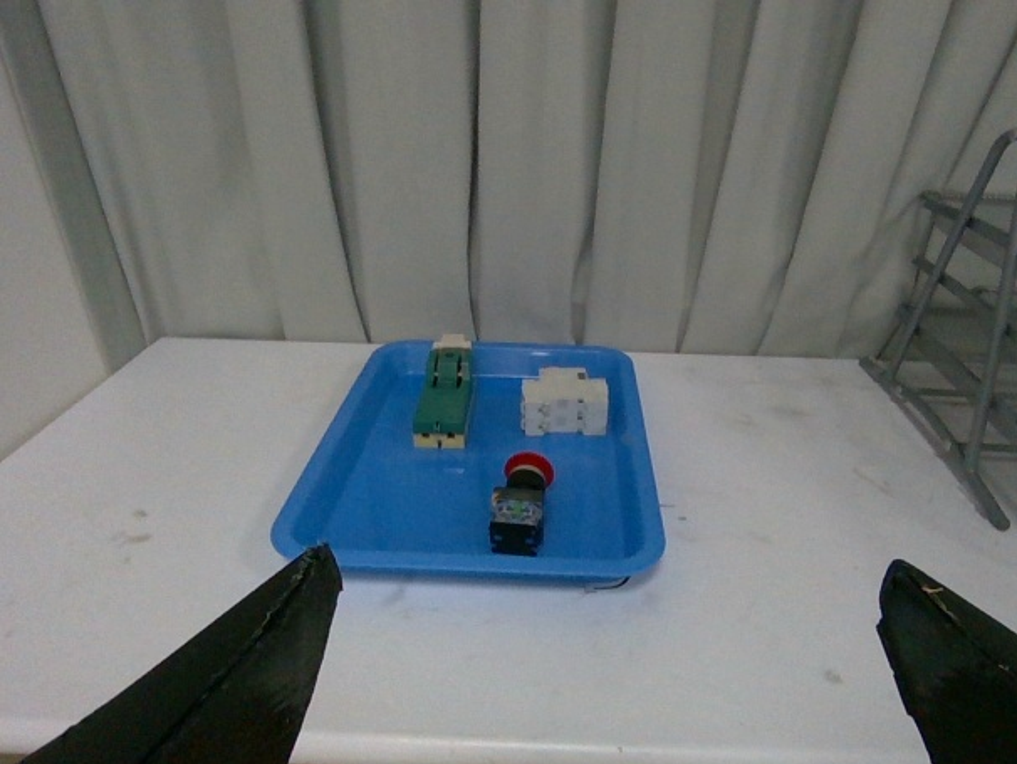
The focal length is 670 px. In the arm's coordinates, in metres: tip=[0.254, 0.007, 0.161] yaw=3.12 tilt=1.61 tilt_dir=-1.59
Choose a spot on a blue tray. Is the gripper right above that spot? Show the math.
Blue tray: pixel (388, 506)
Going straight down, the gripper lands: below the picture
Offset right in the picture ≈ -0.117 m
Offset up in the picture ≈ 0.342 m
Picture right, in the arm's axes = (cos(yaw), sin(yaw)) = (cos(3.12), sin(3.12)) = (-1.000, 0.022)
Picture up, in the arm's axes = (-sin(yaw), cos(yaw)) = (-0.022, -1.000)
Move = offset right × picture right + offset up × picture up = -0.117 × (-1.000, 0.022) + 0.342 × (-0.022, -1.000) = (0.109, -0.345) m
Goal = tip + move = (0.254, 0.007) + (0.109, -0.345) = (0.363, -0.338) m
Distance to move = √(0.109² + (-0.345)²) = 0.362 m
Lined up (within 0.02 m)? 0.362 ≥ 0.02, so no
